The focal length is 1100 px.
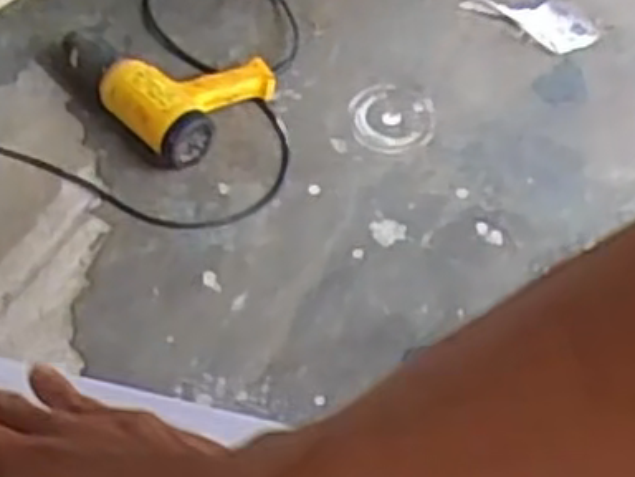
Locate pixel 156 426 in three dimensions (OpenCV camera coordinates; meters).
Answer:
(-0.064, 0.074, 0.432)

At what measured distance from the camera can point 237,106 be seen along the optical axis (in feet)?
4.338

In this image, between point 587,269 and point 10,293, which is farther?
point 10,293

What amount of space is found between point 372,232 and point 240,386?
25.3 centimetres

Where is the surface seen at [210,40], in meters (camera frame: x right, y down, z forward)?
(-0.136, -0.251, 1.391)

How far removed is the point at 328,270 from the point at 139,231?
0.217 meters

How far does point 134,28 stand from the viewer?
136.0cm

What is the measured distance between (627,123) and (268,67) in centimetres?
44.6

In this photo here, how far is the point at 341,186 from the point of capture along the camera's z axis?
4.266 feet

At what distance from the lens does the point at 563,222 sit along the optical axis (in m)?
1.276

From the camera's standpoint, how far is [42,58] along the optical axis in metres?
1.367

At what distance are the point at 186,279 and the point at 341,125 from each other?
0.287m

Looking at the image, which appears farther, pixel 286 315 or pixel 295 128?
pixel 295 128

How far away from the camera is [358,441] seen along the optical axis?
37.1 cm

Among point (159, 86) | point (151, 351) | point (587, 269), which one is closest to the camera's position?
point (587, 269)

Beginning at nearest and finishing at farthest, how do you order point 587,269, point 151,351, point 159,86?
1. point 587,269
2. point 151,351
3. point 159,86

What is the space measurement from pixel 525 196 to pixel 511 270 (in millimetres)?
101

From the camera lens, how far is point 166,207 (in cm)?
125.2

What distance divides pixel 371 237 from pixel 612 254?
36.08 inches

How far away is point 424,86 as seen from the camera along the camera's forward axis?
138.3cm

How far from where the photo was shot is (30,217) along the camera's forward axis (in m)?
1.258

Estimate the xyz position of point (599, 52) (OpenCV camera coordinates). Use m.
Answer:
(0.365, -0.242, 1.452)
